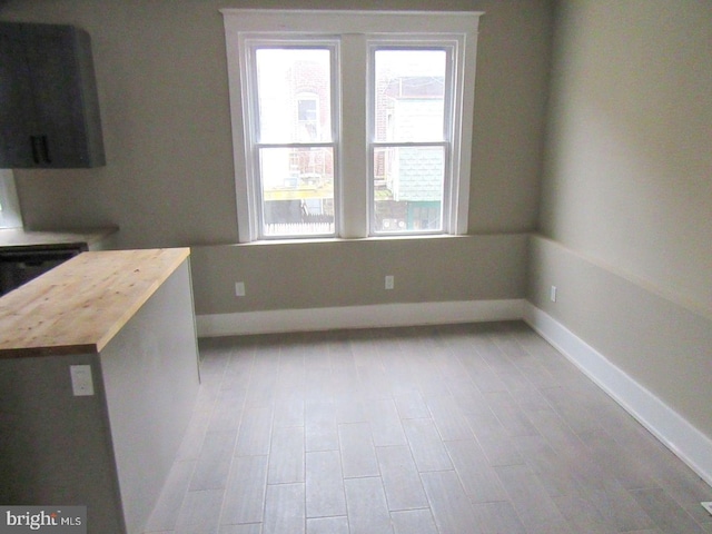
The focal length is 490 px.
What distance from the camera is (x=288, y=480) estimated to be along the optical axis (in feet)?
7.61

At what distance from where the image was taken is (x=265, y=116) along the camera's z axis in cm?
381

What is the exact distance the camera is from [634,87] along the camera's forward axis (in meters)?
2.85

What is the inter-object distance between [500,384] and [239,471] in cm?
170

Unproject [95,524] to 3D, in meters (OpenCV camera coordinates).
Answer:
(-0.94, 0.93, 1.79)

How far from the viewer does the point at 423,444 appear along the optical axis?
2.57m

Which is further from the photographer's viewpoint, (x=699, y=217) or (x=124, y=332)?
(x=699, y=217)

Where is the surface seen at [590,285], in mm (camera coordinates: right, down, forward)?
(1551, 122, 3273)

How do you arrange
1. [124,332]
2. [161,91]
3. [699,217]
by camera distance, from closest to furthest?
[124,332] < [699,217] < [161,91]

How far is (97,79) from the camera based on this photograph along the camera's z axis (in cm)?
350

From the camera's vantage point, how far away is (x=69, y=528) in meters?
1.76

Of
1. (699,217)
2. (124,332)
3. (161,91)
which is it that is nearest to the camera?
(124,332)

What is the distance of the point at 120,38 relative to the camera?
3463mm

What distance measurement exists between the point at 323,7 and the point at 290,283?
6.75ft

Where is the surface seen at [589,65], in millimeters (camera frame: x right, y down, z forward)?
(1564, -1355, 3316)

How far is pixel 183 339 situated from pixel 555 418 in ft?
7.00

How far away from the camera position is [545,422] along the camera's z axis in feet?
9.04

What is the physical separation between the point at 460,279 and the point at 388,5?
7.18 feet

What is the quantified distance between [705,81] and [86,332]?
2870mm

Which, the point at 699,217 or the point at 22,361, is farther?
the point at 699,217

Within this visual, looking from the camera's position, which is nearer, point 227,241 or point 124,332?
point 124,332

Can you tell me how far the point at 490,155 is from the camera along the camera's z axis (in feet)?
13.1

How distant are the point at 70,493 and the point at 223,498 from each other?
2.17 ft
